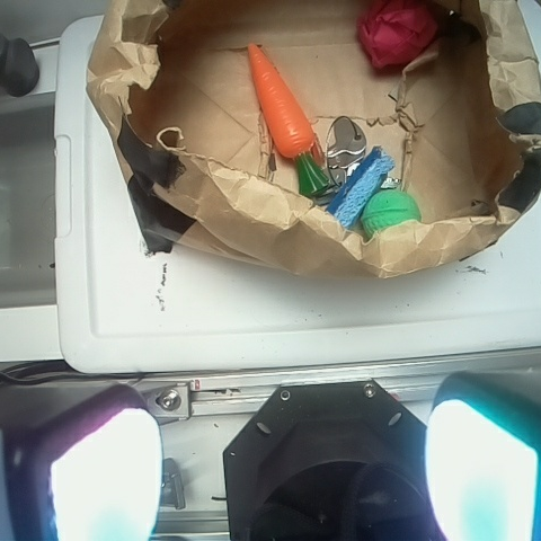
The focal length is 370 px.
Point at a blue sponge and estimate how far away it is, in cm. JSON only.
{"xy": [362, 186], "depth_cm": 25.4}
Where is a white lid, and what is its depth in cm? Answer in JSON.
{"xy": [311, 310], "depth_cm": 29.9}
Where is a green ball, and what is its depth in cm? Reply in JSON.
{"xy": [390, 210], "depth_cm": 24.6}
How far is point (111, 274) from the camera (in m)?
0.30
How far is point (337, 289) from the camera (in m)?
0.30
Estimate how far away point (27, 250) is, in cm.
32.6
